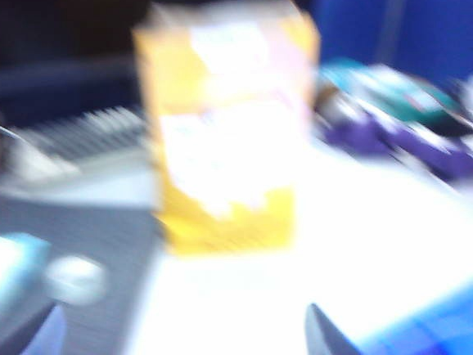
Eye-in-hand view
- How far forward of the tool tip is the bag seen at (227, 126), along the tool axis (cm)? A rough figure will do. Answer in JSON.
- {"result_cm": 25}
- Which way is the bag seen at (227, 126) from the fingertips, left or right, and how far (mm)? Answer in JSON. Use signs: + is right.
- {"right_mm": 16}
